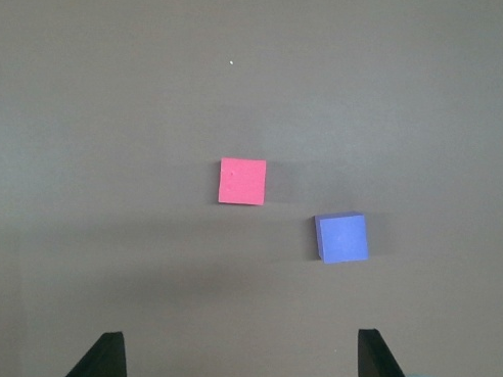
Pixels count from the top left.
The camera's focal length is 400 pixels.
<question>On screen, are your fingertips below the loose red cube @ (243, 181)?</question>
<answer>Yes.</answer>
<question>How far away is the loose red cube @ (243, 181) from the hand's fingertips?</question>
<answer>36.5 centimetres.</answer>
